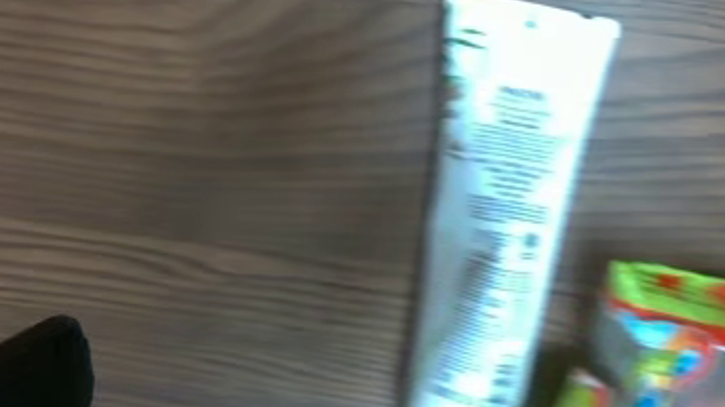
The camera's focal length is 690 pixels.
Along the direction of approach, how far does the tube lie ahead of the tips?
8.6 inches
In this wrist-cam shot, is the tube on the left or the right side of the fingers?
right
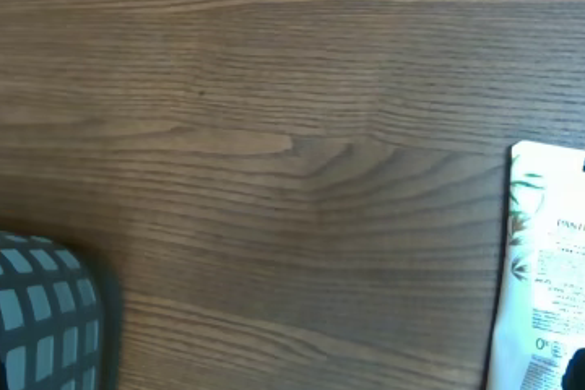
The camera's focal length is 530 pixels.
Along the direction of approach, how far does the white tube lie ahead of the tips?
7.1 inches
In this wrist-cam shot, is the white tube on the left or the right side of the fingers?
right
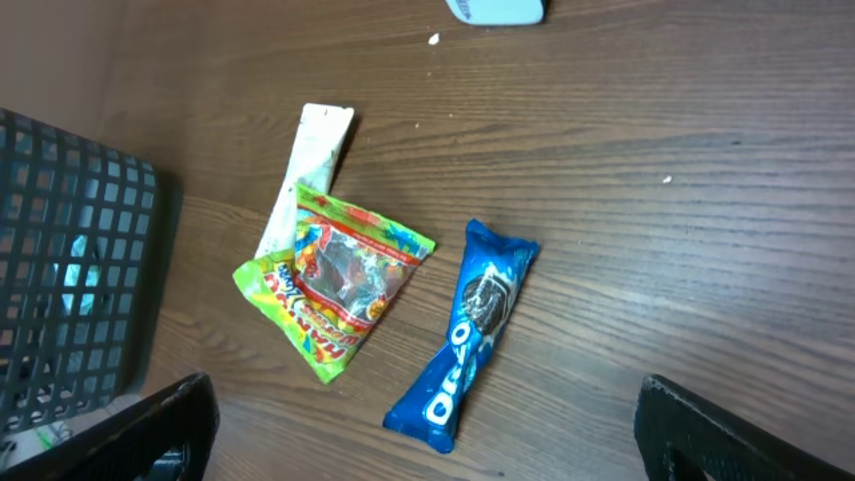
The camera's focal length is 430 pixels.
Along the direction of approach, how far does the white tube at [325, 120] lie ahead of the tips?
16.4 inches
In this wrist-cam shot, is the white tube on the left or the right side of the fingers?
left
